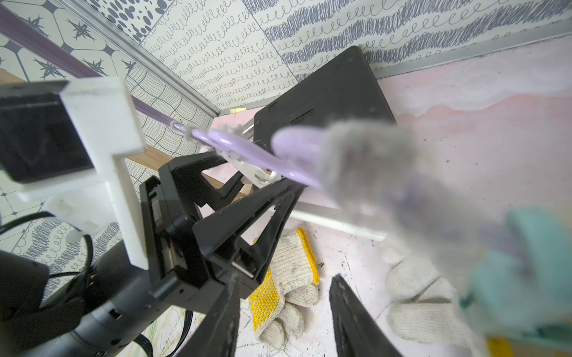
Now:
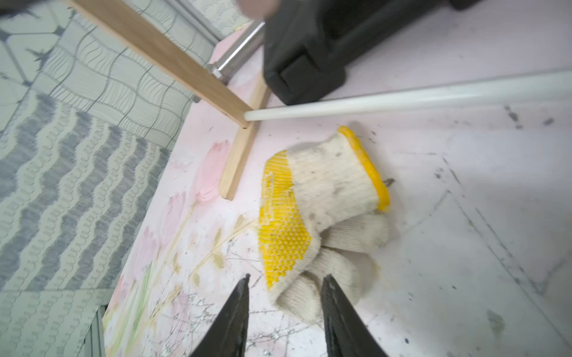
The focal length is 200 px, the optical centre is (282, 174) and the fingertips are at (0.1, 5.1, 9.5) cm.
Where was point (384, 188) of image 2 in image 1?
[316, 271]
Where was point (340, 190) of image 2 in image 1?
[295, 269]
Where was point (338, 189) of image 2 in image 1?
[294, 269]
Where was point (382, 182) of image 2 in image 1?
[316, 266]
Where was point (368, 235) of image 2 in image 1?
[308, 297]
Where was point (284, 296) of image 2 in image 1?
[264, 334]
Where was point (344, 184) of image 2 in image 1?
[297, 266]
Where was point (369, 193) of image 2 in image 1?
[309, 274]
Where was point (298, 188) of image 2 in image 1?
[273, 265]
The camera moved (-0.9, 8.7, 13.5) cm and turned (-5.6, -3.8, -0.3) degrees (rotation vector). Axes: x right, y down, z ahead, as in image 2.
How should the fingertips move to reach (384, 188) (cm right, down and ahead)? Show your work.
Same point in image 1: (316, 271)
Lens distortion: small, but non-square pixels can throw off triangulation
Depth ≈ 14.1 cm
Right of the camera = (x - centre x) · depth / focal length = (384 - 282) · 14.1 / 200 = 7.2 cm
Down from the camera = (y - centre y) · depth / focal length = (188 - 174) · 14.1 / 200 = 1.0 cm
Offset = (right, down, depth) - fingertips = (7.2, 1.0, 14.1) - (0.1, 5.1, 9.5) = (7.1, -4.1, 4.6) cm
Between the fingers? no
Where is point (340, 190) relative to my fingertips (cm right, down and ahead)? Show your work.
Same point in image 1: (295, 269)
Lens distortion: small, but non-square pixels can throw off triangulation
Depth ≈ 15.8 cm
Right of the camera = (x - centre x) · depth / focal length = (340 - 282) · 15.8 / 200 = 4.6 cm
Down from the camera = (y - centre y) · depth / focal length = (190 - 174) · 15.8 / 200 = 1.3 cm
Offset = (right, down, depth) - fingertips = (4.6, 1.3, 15.8) - (0.1, 5.1, 9.5) = (4.5, -3.8, 6.3) cm
Between the fingers? no
